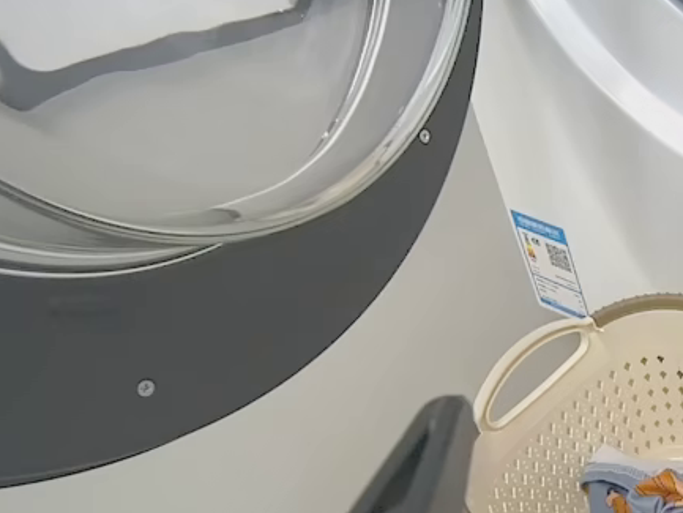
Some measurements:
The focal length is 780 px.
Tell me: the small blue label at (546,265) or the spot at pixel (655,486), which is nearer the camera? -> The spot at pixel (655,486)
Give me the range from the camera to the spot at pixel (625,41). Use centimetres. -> ~45.1 cm
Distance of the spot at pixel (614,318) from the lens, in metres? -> ~0.497 m
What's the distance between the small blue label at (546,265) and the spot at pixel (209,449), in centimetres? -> ~34.8 cm
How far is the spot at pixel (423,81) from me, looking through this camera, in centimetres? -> ~44.0 cm
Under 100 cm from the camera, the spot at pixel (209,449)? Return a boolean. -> True
